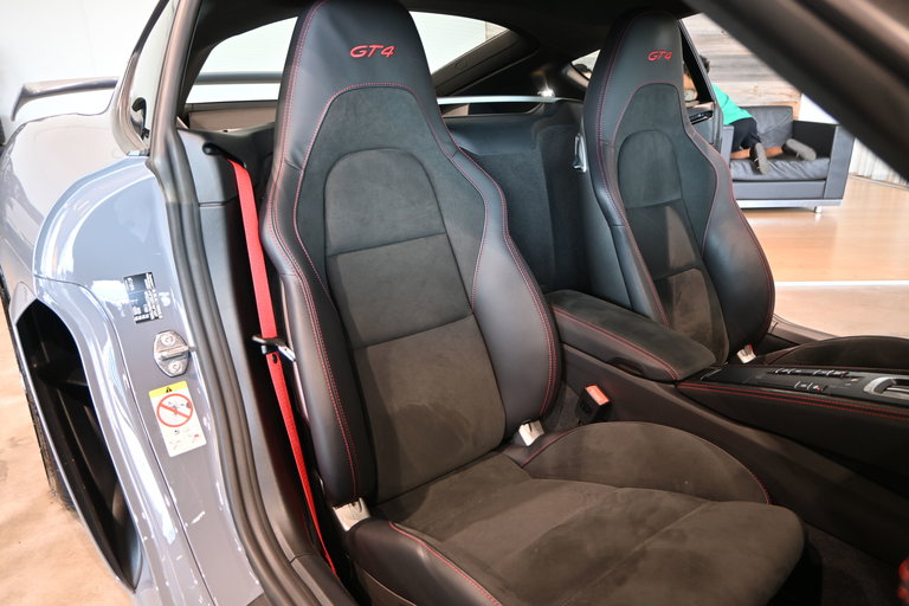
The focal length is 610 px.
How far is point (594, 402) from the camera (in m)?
1.17
